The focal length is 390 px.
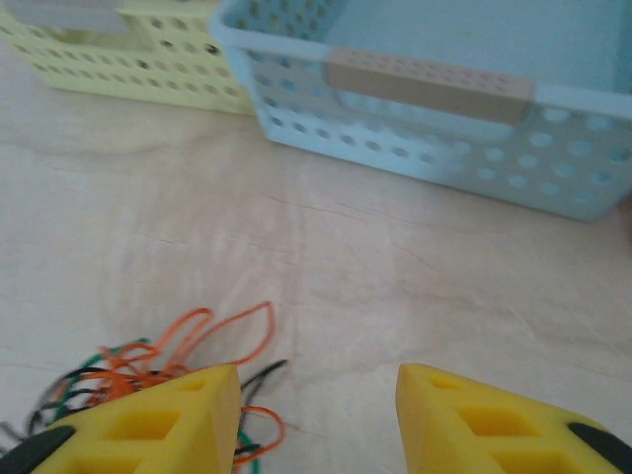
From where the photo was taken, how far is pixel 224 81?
0.24m

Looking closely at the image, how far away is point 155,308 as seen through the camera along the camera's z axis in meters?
0.21

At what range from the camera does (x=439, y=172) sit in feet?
0.67

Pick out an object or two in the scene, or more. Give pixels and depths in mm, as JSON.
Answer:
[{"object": "blue basket", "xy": [296, 128], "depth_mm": 223}]

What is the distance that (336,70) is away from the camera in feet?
0.52

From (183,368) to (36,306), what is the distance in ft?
0.33

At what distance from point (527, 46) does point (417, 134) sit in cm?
14.2

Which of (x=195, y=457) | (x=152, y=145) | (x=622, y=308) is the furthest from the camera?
(x=152, y=145)

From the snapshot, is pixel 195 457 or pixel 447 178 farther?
pixel 447 178

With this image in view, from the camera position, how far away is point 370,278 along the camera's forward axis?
199 millimetres

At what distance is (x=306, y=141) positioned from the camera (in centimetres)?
23.1

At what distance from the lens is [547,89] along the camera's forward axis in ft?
0.44

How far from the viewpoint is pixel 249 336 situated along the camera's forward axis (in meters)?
0.19

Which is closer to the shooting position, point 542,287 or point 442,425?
point 442,425

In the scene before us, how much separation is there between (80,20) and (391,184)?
0.19 meters

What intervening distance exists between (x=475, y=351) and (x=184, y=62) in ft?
0.74

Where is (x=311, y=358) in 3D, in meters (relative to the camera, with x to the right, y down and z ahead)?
(0.000, 0.057, 0.184)

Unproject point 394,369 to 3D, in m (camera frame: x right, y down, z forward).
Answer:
(0.038, 0.060, 0.176)
